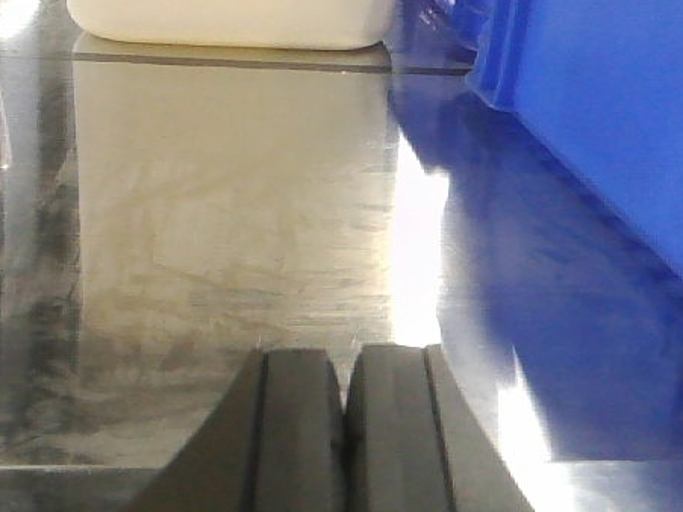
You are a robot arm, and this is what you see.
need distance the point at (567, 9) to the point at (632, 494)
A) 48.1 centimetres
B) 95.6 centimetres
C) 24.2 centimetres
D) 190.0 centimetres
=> C)
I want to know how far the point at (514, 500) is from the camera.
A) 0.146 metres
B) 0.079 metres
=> B)
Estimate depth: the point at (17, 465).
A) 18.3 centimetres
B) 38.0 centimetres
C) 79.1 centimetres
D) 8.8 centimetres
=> A)
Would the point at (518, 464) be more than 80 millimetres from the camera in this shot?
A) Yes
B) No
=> A)
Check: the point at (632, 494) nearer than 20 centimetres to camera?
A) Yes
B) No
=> A)
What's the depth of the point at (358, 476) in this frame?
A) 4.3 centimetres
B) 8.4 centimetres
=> B)
